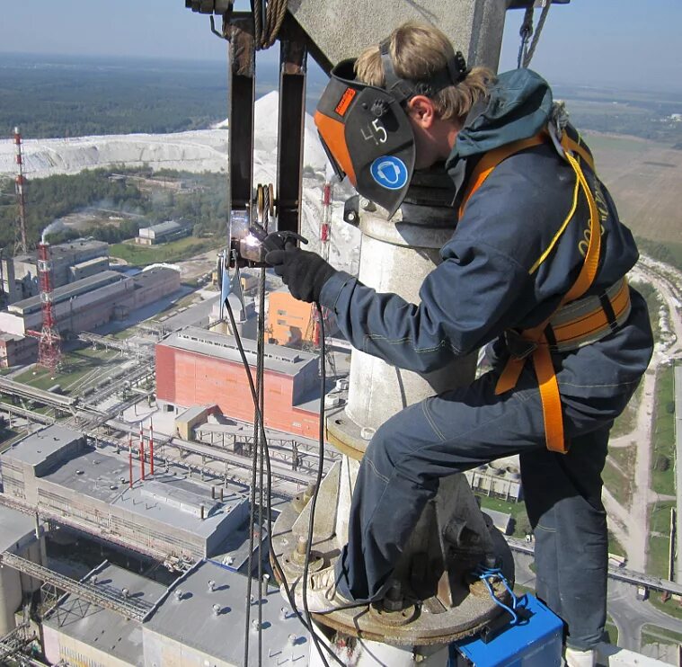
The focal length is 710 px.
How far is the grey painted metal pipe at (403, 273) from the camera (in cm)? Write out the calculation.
Edge pixels: (406, 205), (392, 416)
Actual size ~ 37.2 cm
Apparent size = sqrt((406 - 392)**2 + (416 - 205)**2) = 211 px
Distance = focal length * actual size / apparent size = 710 * 37.2 / 211 = 125.2 cm
